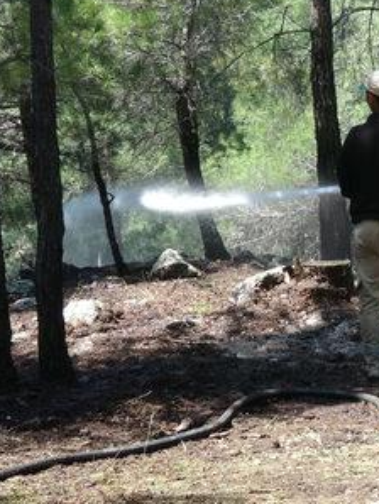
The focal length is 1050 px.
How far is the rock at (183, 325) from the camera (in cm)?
882.8
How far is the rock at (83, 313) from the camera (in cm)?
969.5
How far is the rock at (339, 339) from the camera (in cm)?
798.8
